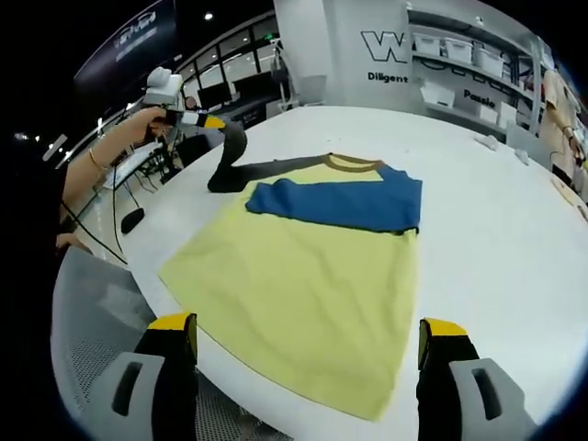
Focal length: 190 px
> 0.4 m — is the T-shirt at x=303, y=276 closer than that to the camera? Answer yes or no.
Yes.
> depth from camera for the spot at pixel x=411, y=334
Roughly 0.158 m.
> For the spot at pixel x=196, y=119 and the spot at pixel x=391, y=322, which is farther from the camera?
It would be the spot at pixel x=196, y=119.
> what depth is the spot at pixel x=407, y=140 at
It's roughly 0.495 m from the lens.
